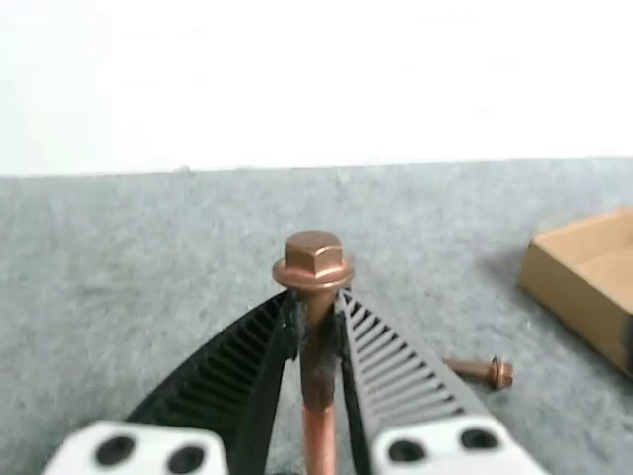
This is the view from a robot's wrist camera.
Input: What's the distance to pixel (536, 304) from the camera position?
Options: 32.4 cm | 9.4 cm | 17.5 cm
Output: 32.4 cm
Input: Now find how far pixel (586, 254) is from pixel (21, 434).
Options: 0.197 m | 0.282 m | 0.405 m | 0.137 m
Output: 0.405 m
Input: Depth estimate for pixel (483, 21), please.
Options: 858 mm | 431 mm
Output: 431 mm
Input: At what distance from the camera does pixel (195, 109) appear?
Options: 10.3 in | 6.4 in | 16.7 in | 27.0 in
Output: 16.7 in
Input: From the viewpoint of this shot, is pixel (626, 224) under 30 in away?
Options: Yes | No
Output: Yes
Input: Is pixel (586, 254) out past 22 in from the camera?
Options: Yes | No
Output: No
